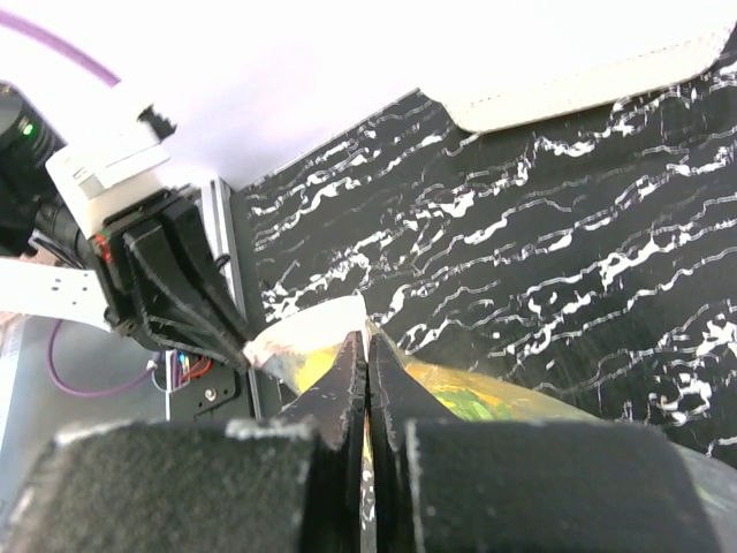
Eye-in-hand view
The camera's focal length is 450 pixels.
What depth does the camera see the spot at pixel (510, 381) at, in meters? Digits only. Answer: 0.437
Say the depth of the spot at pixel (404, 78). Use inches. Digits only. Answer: 27.6
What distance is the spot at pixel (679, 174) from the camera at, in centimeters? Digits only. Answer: 45.9
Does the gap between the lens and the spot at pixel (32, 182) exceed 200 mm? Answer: Yep.
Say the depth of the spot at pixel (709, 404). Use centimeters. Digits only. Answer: 36.4
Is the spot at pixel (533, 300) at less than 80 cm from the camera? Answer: Yep.
